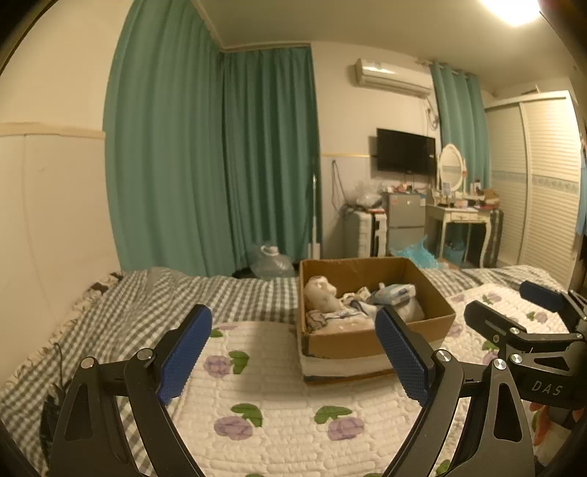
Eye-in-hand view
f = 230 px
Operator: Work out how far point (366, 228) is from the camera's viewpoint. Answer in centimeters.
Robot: approximately 178.2 centimeters
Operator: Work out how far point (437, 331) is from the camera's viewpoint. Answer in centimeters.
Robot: approximately 24.8 centimeters
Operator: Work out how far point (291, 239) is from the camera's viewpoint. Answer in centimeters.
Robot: approximately 228.2 centimeters
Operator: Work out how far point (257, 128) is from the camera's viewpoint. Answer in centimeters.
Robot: approximately 199.3 centimeters
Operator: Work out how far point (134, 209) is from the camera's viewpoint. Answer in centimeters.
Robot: approximately 77.4 centimeters
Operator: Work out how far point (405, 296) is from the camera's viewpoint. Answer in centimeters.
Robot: approximately 32.8 centimeters
